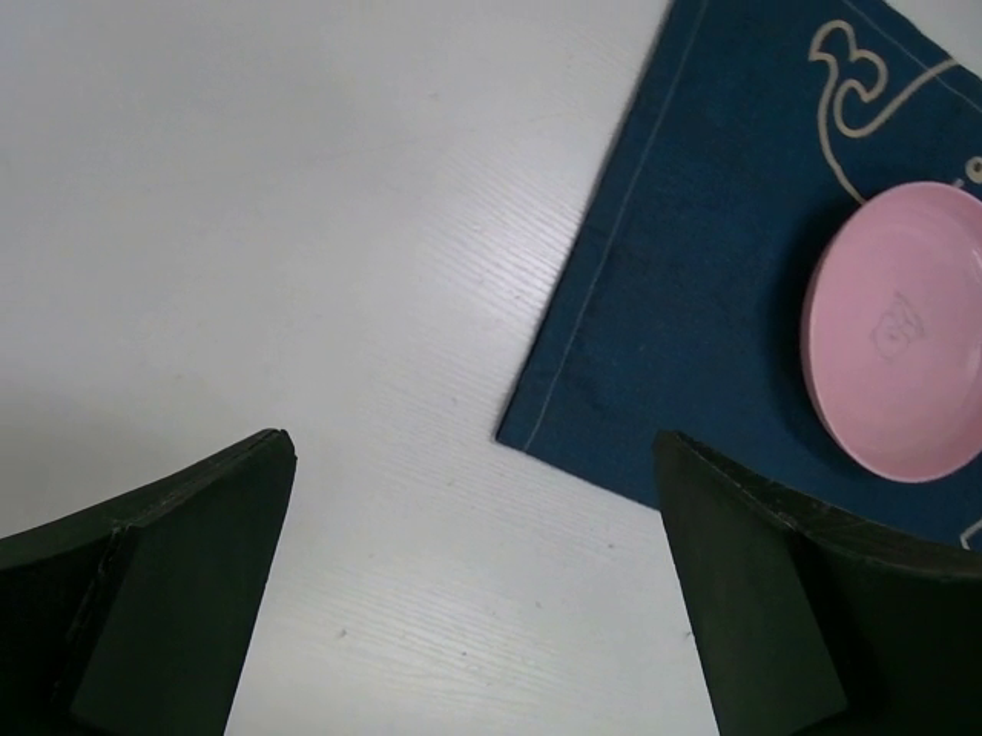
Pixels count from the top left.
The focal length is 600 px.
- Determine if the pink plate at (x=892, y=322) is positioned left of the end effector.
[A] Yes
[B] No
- [B] No
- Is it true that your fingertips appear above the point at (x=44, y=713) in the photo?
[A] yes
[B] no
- [A] yes
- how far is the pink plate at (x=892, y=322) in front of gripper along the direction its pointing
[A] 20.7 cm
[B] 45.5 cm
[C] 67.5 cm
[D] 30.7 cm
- [A] 20.7 cm
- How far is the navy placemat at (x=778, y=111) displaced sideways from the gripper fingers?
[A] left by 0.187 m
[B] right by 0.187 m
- [B] right by 0.187 m
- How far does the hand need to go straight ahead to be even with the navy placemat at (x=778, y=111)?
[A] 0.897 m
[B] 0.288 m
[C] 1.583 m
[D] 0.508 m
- [B] 0.288 m
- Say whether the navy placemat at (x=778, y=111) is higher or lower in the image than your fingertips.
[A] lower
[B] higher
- [B] higher
